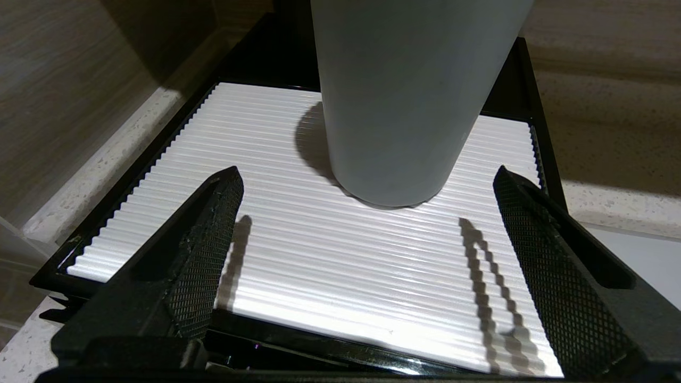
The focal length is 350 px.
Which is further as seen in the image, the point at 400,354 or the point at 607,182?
the point at 607,182

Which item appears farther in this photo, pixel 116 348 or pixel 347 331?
pixel 347 331

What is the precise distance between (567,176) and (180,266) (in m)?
0.281

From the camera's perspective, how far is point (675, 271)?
0.833ft

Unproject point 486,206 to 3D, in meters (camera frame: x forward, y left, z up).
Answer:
(0.159, -0.068, -0.005)

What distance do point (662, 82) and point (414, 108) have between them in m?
0.285

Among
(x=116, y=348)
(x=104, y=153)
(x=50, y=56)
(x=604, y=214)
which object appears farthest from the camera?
(x=604, y=214)

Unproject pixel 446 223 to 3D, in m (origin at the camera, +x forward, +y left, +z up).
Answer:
(0.153, -0.047, -0.012)

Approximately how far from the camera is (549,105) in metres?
0.297

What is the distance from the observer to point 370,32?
0.325 ft

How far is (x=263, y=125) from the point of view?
197mm

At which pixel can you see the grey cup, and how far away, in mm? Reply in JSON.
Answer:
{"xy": [404, 106], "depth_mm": 116}

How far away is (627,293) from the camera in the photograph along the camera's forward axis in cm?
7.1

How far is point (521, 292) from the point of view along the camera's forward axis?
13.2 cm

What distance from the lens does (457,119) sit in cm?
12.3

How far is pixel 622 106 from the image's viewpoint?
284 millimetres

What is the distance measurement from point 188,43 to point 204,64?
0.020 meters

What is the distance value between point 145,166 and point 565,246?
0.182m
